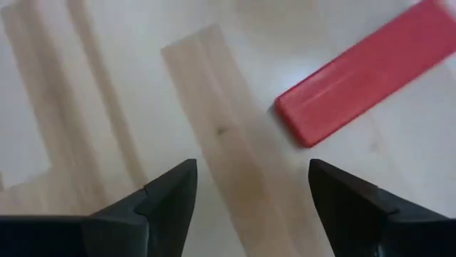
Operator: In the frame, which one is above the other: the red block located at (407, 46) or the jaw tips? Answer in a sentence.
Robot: In the frame, the red block located at (407, 46) is above the jaw tips.
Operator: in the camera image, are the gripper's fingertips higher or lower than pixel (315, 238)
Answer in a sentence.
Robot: In the camera image, the gripper's fingertips appear higher than pixel (315, 238).
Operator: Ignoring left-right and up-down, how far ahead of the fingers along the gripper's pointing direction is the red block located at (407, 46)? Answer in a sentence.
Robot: Counting only the direction the gripper points, the red block located at (407, 46) is ahead of the jaw tips by 0.025 m.
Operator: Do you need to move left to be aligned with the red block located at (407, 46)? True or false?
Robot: False.
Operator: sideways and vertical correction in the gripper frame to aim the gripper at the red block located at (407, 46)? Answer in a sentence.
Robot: In the end effector's frame, pointing the fingers straight at the red block located at (407, 46) calls for a shift of 0.076 m right and 0.055 m up.
